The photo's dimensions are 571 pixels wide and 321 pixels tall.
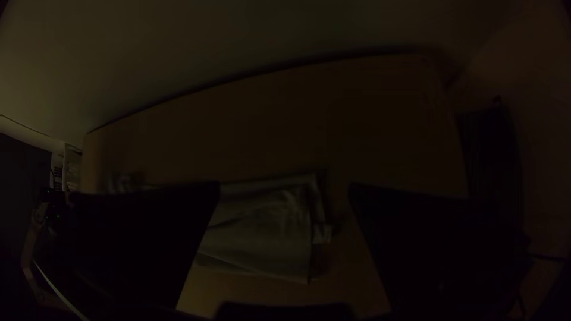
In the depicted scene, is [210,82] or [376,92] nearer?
[376,92]

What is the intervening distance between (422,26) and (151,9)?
0.525 metres

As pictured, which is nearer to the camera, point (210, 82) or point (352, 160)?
point (352, 160)

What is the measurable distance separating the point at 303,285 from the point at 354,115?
0.311 meters

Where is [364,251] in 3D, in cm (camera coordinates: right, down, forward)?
(13.0, 18.9, 27.7)

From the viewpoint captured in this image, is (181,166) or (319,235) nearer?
(319,235)

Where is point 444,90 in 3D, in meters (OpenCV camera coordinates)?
(0.315, -0.089, 0.306)

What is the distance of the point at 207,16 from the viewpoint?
0.947 feet

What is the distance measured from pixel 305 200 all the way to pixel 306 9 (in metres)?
0.319

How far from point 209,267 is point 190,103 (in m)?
0.355

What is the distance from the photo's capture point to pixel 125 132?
471 mm

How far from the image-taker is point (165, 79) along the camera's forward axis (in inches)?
16.92

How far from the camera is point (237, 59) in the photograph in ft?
1.329

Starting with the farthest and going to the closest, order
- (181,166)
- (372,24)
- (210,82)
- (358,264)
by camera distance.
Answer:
(210,82) → (181,166) → (372,24) → (358,264)

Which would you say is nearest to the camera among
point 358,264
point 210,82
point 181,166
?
point 358,264

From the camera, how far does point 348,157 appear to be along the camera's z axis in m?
0.323

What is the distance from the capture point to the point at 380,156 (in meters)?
0.311

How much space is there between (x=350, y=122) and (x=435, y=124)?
0.167 meters

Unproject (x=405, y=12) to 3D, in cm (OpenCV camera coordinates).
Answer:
(23.4, -23.7, 28.9)

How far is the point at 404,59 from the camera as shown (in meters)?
0.340

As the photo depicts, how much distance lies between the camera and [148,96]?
475mm

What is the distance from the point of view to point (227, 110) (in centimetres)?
39.7

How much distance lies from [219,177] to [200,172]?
0.046 metres
